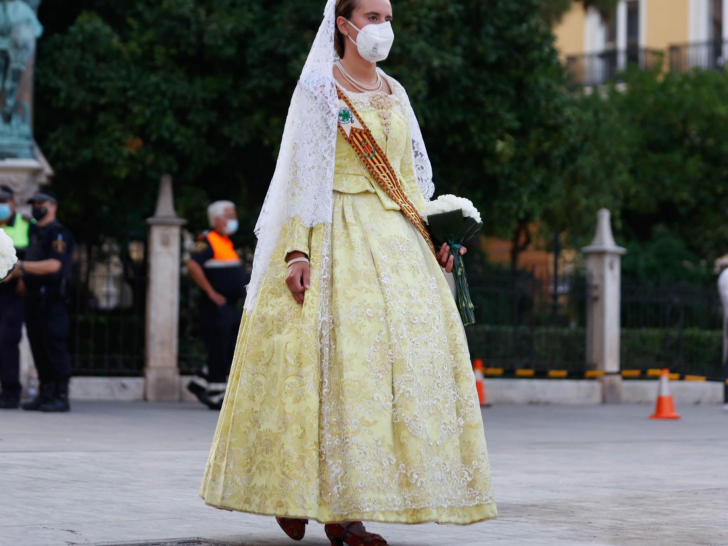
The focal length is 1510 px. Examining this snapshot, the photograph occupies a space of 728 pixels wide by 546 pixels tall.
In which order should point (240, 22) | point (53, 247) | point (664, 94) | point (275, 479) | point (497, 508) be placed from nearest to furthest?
point (275, 479)
point (497, 508)
point (53, 247)
point (240, 22)
point (664, 94)

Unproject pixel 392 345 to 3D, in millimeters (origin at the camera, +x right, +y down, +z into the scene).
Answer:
(101, 257, 5372)

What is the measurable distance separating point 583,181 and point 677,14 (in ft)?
50.6

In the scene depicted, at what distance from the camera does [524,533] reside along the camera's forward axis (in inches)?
239

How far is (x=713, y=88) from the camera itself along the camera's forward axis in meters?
31.2

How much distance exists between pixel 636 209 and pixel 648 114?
6.65 feet

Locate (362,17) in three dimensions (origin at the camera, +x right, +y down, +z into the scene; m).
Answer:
(-0.01, -0.97, 5.75)

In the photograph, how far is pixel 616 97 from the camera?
30.6m

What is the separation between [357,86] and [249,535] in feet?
5.82

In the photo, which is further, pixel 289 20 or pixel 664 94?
pixel 664 94

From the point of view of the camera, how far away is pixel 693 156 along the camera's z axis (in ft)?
99.6

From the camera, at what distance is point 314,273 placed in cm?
549

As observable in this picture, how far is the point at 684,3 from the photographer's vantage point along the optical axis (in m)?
36.4

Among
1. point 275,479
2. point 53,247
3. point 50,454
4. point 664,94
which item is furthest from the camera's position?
point 664,94

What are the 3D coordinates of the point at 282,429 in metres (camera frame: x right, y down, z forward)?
(-0.29, 0.55, 5.30)

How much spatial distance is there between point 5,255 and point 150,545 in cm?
116

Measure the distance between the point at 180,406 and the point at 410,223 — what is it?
906 centimetres

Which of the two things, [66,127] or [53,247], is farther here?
[66,127]

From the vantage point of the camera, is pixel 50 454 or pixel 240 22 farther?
pixel 240 22

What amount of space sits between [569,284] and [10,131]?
7263 millimetres

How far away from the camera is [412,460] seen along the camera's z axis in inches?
207

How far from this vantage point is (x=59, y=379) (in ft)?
41.5

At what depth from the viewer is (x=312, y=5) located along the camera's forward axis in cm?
1589
